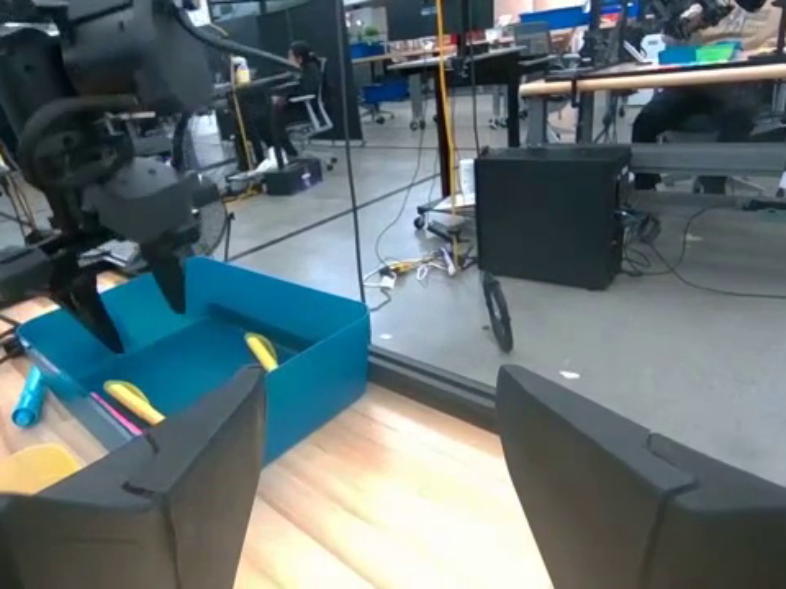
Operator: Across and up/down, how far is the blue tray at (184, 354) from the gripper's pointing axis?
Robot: Left by 15.4 cm, down by 17.2 cm.
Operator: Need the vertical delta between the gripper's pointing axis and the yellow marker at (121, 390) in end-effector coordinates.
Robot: Down by 16.4 cm.
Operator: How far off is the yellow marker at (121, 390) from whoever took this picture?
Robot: 42.8 cm.
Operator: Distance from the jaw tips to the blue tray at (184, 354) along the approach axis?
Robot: 36.1 cm.
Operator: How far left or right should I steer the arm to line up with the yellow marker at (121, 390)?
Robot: Left by 18.2 cm.
